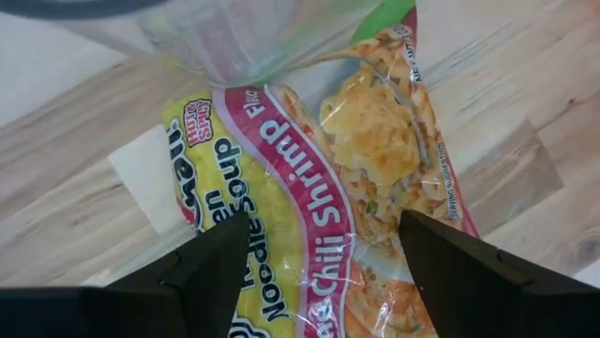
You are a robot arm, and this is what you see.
(1) In the wrist camera image, what side-to-side and up-down translation aligns the tool tip with the chili shrimp noodle soup packet at pixel (319,207)? Answer in a sentence.
Solution: Relative to where the gripper currently aims, the chili shrimp noodle soup packet at pixel (319,207) lies 0.2 inches left and 0.3 inches up.
